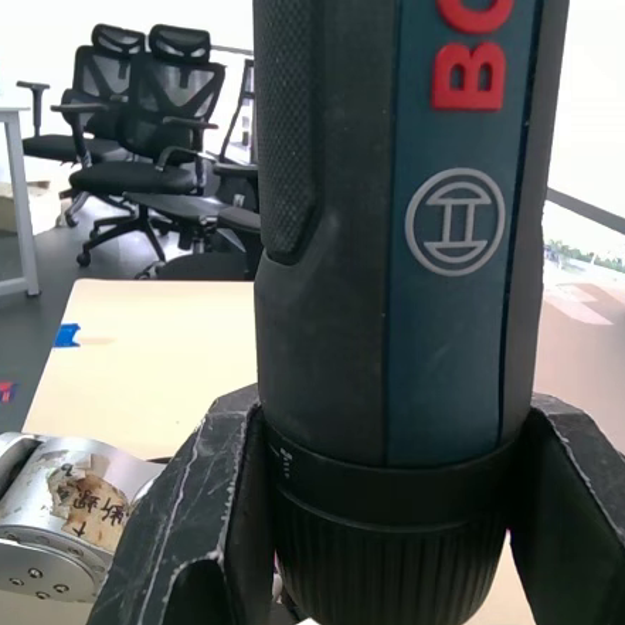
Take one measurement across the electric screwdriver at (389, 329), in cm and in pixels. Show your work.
Physical span ≈ 3.5 cm
Edges: (257, 329), (536, 329)
Span in the image = 536 - 257 = 279 px
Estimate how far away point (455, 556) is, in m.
0.075
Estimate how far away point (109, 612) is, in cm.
5.3
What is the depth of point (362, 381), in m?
0.064
